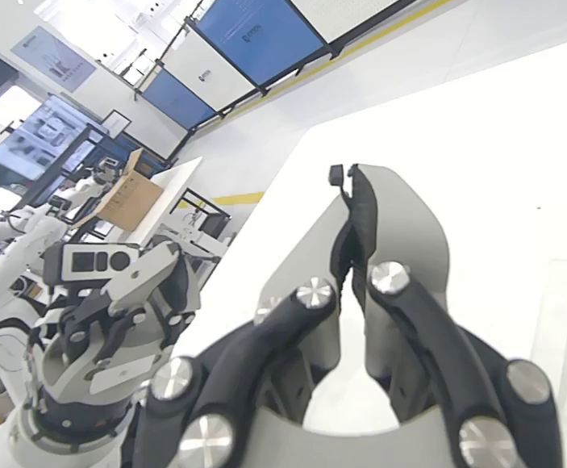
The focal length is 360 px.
Operator: Which of the surface at (566, 302) or the surface at (375, 315) is the shorter distance from the camera?
Robot: the surface at (375, 315)
Operator: Estimate the distance between the camera and the surface at (129, 102). Round it.
Robot: 4.5 meters
Operator: How far away does the surface at (104, 329) sit from the point where this was shot? Round it.
Robot: 0.3 meters
Operator: What's the straight distance from the surface at (248, 138) over to the surface at (129, 102)? Round it.
Robot: 1.8 meters
